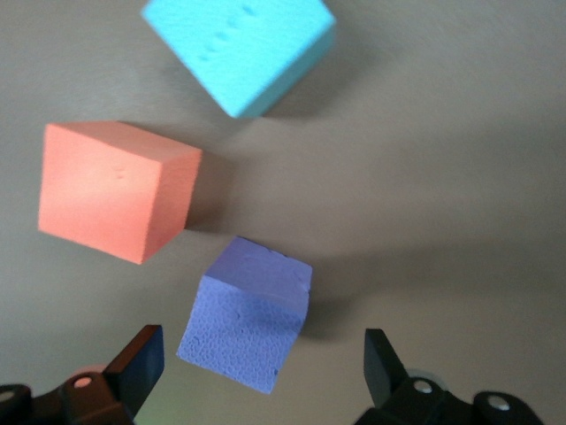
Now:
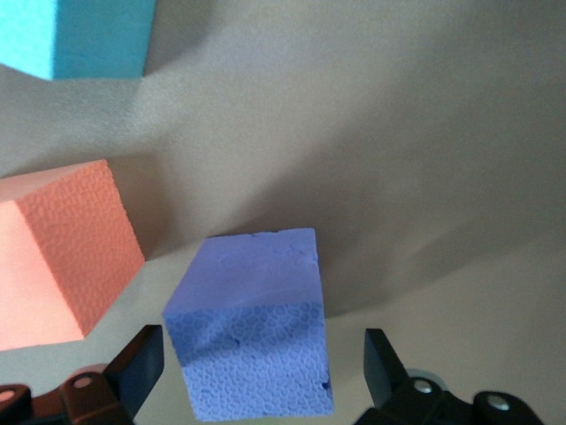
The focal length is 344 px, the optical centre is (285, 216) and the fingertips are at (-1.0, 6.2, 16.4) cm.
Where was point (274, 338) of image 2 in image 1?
[263, 325]
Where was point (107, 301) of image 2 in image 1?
[158, 246]
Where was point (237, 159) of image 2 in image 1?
[287, 197]
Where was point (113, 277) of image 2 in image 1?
[167, 232]
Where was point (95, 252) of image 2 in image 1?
[169, 210]
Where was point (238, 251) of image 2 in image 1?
[258, 257]
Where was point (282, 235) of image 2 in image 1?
[290, 261]
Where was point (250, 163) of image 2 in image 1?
[294, 204]
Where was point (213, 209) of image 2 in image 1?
[252, 219]
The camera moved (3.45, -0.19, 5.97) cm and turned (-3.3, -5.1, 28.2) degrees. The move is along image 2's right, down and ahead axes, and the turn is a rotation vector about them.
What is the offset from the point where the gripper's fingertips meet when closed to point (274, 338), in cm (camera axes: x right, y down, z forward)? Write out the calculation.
In image 1: (263, 325)
Lens distortion: small
Corrected for the turn = (263, 325) rotated by (3.3, 5.1, -28.2) degrees = (341, 295)
Parallax in x = 341 - 274 = 67 px
Pixels from centre = 341 - 285 = 56 px
Depth = (focal length * move right - pixels from centre * move ahead) / parallax = (344 * 3.45 - 56 * 5.97) / 67 = (1186.8 - 334.32) / 67 = 852.48 / 67 = 12.7 cm
Right of the camera = (x - centre x) * depth / focal length = (274 - 285) * 12.7 / 344 = -0.4 cm
Down from the camera = (y - centre y) * depth / focal length = (338 - 216) * 12.7 / 344 = 4.5 cm
Offset = (right, down, depth) - fingertips = (-0.4, 4.5, 12.7) - (-1.0, 6.2, 16.4) = (0.6, -1.7, -3.7) cm
Is that point where the fingertips would close? no
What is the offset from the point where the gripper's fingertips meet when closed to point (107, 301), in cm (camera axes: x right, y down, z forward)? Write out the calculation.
In image 1: (158, 246)
Lens distortion: small
Corrected for the turn = (158, 246) rotated by (3.3, 5.1, -28.2) degrees = (215, 274)
Parallax in x = 215 - 107 = 108 px
Pixels from centre = 215 - 285 = -70 px
Depth = (focal length * move right - pixels from centre * move ahead) / parallax = (344 * 3.45 - (-70) * 5.97) / 108 = (1186.8 - (-417.9)) / 108 = 1604.7 / 108 = 14.9 cm
Right of the camera = (x - centre x) * depth / focal length = (107 - 285) * 14.9 / 344 = -7.7 cm
Down from the camera = (y - centre y) * depth / focal length = (301 - 216) * 14.9 / 344 = 3.7 cm
Offset = (right, down, depth) - fingertips = (-7.7, 3.7, 14.9) - (-1.0, 6.2, 16.4) = (-6.7, -2.5, -1.5) cm
Is that point where the fingertips would close? no
